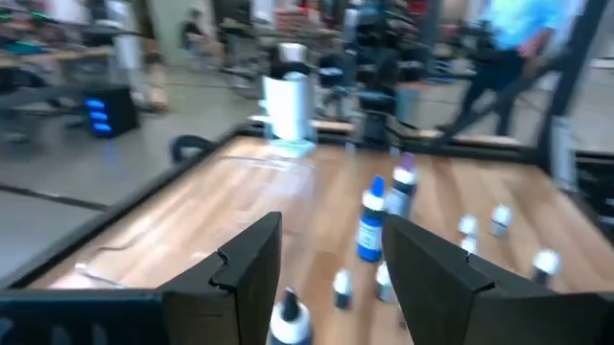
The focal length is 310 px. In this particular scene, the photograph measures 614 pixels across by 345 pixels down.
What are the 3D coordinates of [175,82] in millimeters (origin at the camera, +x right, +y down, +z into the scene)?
(-2279, -1583, 5256)

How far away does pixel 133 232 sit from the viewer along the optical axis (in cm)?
48.0

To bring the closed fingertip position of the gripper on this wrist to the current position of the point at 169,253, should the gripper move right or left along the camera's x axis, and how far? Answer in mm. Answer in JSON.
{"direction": "left", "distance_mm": 207}

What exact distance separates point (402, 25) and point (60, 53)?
376.2cm

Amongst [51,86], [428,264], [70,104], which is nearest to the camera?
[428,264]

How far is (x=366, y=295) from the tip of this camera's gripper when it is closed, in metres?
0.294

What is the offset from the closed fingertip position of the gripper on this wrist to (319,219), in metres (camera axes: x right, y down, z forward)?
(0.008, 0.054, 0.405)

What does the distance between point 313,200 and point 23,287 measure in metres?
0.415

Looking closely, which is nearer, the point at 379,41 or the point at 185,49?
the point at 379,41

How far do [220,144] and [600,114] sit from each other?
14.130 ft

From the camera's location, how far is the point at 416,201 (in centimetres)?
56.7

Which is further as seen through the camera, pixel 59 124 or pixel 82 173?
pixel 59 124

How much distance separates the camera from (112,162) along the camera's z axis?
2.866m

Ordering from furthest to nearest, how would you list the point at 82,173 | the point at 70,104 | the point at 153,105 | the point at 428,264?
1. the point at 153,105
2. the point at 70,104
3. the point at 82,173
4. the point at 428,264

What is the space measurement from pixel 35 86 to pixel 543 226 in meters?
4.136

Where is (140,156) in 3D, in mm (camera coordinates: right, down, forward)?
(-1634, -185, 2995)

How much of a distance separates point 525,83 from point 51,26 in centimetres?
407.1

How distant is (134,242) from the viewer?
1.502 ft

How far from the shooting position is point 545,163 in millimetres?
684

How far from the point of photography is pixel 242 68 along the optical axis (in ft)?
16.663

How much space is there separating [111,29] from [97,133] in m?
1.281

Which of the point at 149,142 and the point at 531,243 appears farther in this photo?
the point at 149,142

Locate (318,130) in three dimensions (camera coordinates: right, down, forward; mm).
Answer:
(25, -125, 861)

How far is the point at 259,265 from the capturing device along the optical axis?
73 mm

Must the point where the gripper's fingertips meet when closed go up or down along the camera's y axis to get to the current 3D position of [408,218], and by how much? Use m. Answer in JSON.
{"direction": "down", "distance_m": 0.047}

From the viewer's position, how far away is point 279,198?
1.894 ft

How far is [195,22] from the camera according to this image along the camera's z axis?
4.903m
